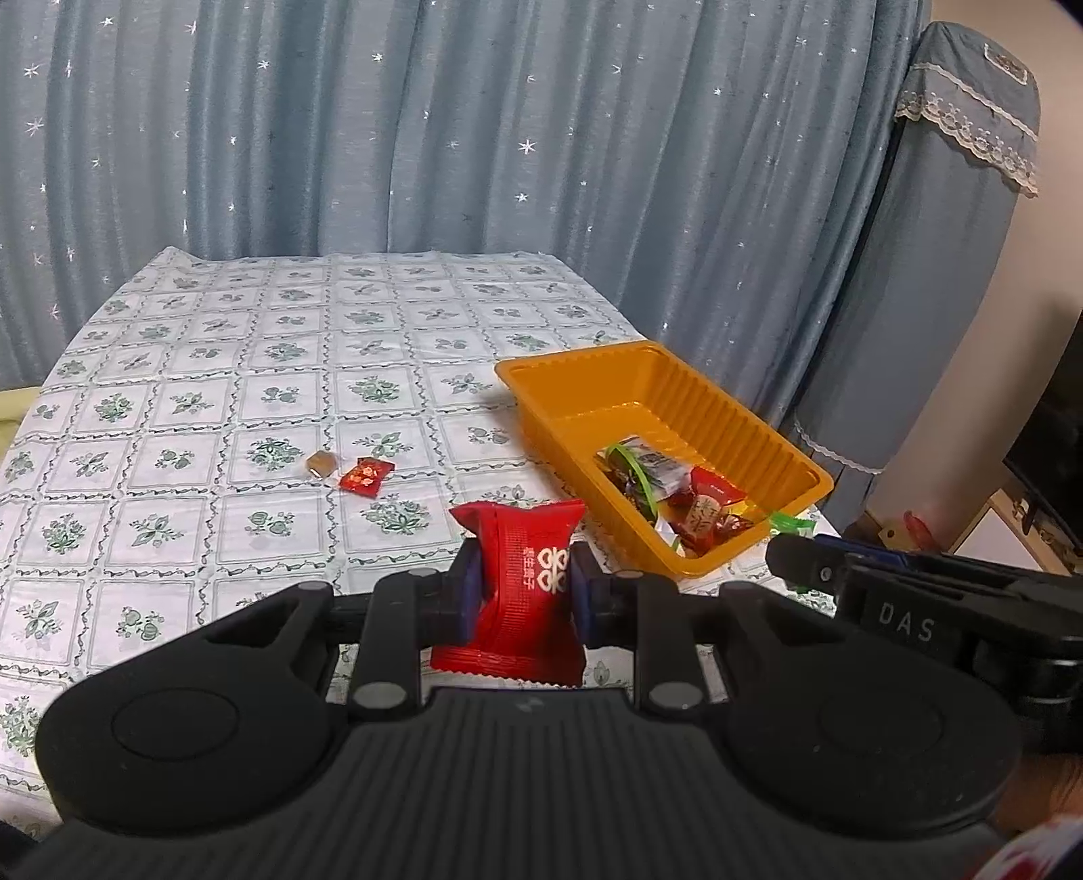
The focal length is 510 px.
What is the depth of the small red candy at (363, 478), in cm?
42.5
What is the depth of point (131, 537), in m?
0.305
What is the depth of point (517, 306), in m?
0.739
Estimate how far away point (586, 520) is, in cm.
42.0
